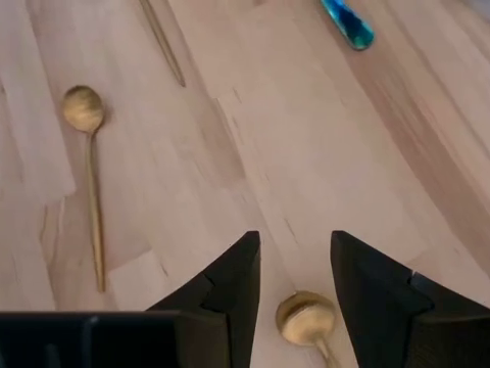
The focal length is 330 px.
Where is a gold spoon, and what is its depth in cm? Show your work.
Position in the image: (306, 311)
Edges: (281, 332), (333, 328)
Span in the image = √((333 - 281)² + (332 - 328)²) = 52 px
Physical span ≈ 3.4 cm
Distance = focal length · physical span / span in the image = 330 · 3.4 / 52 = 21.6 cm
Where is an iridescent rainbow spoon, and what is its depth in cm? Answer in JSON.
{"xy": [356, 31], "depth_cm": 26.2}
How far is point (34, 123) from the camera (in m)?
0.306
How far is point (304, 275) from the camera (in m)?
0.233
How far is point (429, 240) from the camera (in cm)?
22.4
